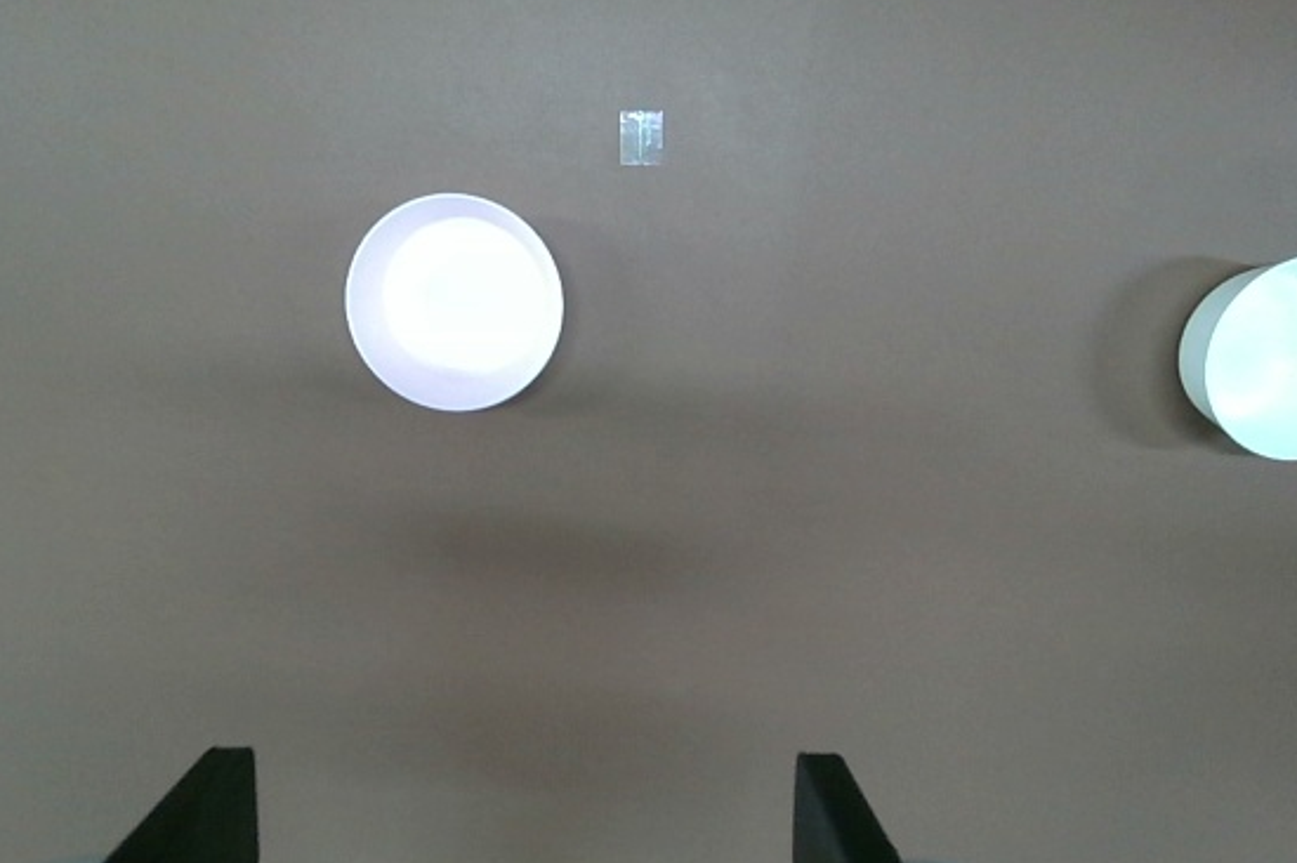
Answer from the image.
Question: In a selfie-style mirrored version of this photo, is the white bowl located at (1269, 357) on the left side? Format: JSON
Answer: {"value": "yes"}

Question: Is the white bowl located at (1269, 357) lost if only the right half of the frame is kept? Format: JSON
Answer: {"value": "no"}

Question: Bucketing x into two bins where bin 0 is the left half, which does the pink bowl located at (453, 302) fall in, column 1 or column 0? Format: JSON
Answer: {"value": "column 0"}

